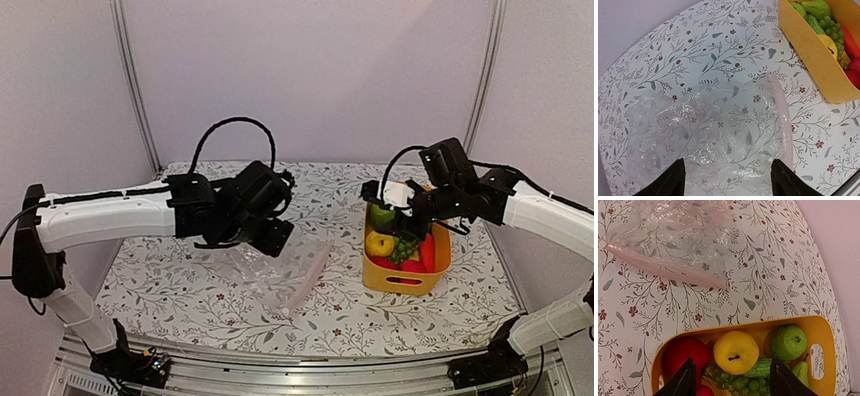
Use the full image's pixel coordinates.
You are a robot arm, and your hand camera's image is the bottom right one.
[request] The cucumber near (760, 368) sits on which side of the fingers, left or right?
[reply] right
[request] Do we move right or left to line up with the pear near (800, 370)?
[reply] right
[request] To aim straight at the cucumber near (760, 368), how far up or down in the gripper's own frame should the gripper travel? Give it in centimeters.
[reply] down: 16.2 cm
[request] Work out how far left or right the yellow fruit near (736, 350) is from the claw. Give it in centimeters.
[reply] right: 0.8 cm
[request] How much do the fingers need to go left or right to get in line with the green round fruit near (789, 342)? Give it in centimeters.
[reply] right: 10.8 cm
[request] My hand camera: how far up or down to the pear near (800, 370) from my aim? Give it in centimeters.
[reply] down: 19.0 cm
